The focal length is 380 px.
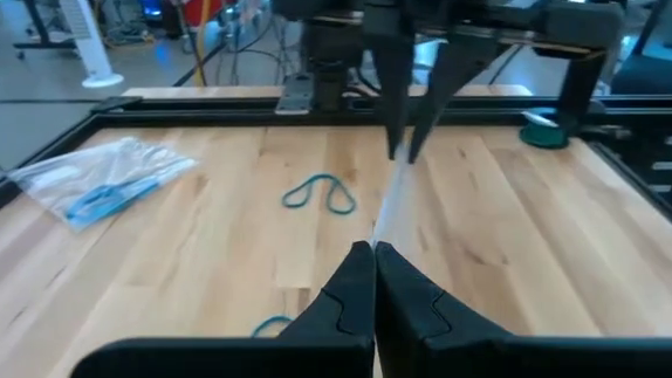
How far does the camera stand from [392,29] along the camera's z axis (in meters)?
0.211

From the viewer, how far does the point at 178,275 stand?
0.335 meters

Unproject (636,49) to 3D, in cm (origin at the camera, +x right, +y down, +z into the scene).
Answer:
(136.4, -63.2, 171.1)

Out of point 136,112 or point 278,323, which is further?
point 136,112

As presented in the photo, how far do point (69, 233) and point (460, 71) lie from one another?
400mm

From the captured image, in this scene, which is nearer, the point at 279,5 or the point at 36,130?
the point at 279,5

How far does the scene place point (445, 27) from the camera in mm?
212

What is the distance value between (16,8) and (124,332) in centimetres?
608.5

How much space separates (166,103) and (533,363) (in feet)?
2.250

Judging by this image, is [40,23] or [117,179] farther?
[40,23]

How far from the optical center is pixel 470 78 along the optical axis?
21.1 centimetres

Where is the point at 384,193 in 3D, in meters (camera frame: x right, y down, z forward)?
(0.055, 0.006, 0.434)

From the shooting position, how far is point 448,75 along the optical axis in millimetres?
213

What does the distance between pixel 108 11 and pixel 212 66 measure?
183.2 centimetres

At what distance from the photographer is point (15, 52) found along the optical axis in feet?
12.503

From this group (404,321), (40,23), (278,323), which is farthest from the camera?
(40,23)

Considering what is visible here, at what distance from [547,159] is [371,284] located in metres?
0.494

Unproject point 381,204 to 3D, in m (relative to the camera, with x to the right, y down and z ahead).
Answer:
(0.050, 0.017, 0.418)

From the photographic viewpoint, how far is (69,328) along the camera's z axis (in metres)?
0.290

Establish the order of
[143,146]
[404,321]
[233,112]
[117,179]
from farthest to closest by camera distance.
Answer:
1. [233,112]
2. [143,146]
3. [117,179]
4. [404,321]

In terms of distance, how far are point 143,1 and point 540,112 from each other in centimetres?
466.8

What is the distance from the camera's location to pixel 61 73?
3253mm

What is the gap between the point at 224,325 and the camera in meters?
0.290
